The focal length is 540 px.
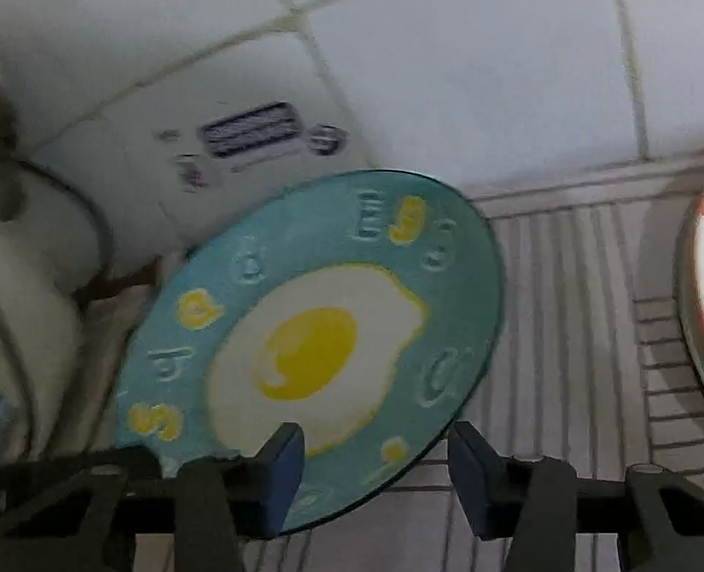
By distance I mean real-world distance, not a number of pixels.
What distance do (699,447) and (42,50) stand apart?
0.394 meters

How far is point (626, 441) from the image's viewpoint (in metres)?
0.162

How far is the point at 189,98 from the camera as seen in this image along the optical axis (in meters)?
0.291

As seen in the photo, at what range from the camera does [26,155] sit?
333 millimetres

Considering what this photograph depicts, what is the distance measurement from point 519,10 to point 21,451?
0.366 meters

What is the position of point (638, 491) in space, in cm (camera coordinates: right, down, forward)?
(4.6, 3.3, 7.3)

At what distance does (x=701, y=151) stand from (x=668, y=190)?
1.75 inches

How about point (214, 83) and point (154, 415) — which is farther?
point (214, 83)

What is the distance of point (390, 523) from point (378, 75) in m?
0.212

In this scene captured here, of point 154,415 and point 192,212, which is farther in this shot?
point 192,212

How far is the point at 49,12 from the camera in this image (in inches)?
9.90

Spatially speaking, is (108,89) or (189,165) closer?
(108,89)

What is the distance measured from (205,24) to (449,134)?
14.5 cm

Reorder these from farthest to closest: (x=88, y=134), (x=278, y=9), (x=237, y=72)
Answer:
(x=88, y=134) > (x=237, y=72) > (x=278, y=9)

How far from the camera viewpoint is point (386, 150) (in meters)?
0.295

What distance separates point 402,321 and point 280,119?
137 millimetres

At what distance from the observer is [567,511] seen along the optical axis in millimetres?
71

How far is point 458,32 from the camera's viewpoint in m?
0.237

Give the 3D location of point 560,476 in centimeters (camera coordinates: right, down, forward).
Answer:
(3.6, 3.3, 8.3)

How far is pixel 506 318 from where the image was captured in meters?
0.223

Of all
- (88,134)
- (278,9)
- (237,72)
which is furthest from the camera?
(88,134)

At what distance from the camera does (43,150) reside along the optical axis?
0.333 m

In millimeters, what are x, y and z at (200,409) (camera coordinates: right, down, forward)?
(-77, 62, 257)
